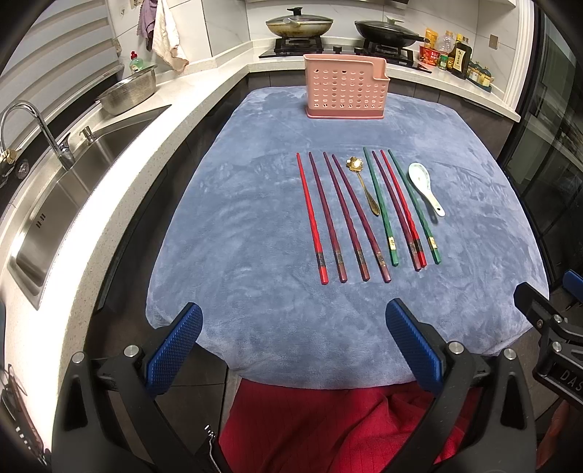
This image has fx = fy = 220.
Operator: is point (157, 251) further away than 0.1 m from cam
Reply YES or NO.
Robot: YES
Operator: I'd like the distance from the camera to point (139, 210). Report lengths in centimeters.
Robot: 30.9 cm
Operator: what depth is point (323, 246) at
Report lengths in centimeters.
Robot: 28.1 cm
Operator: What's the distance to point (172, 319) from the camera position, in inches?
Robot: 9.7 in
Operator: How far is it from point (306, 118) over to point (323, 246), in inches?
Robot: 13.2 in
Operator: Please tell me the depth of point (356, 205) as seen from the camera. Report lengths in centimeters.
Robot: 31.0 cm
